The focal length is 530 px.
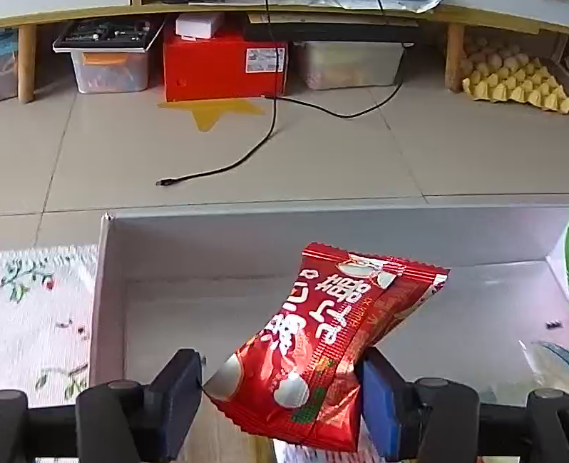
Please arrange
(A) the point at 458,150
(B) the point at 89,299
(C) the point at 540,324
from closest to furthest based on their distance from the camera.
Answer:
(B) the point at 89,299 → (C) the point at 540,324 → (A) the point at 458,150

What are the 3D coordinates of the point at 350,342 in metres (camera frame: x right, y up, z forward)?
(0.018, -0.030, 0.139)

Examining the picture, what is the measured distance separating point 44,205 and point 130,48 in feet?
1.011

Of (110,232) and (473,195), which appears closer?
(110,232)

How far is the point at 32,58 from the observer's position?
861 mm

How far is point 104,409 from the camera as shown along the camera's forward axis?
3.47 inches

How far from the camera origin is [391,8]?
83.1cm

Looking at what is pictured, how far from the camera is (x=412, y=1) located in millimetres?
836

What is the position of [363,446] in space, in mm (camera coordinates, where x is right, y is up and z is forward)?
(26, -71, 165)

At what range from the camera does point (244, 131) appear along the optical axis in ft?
2.931

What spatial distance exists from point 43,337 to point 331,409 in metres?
0.146

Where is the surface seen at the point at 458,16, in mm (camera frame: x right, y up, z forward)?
(326, 402, 900)

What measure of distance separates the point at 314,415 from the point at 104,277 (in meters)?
0.101

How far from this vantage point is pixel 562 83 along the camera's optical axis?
1187 millimetres

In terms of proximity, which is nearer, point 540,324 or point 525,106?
point 540,324

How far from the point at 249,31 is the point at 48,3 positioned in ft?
1.154

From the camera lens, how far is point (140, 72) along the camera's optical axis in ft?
3.006

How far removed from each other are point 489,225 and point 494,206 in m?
0.013

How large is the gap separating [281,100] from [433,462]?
932mm

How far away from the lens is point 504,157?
0.928m

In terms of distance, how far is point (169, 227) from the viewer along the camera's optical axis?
0.719ft

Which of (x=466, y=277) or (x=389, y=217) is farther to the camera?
(x=466, y=277)

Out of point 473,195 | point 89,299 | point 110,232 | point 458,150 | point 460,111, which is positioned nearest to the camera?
point 110,232
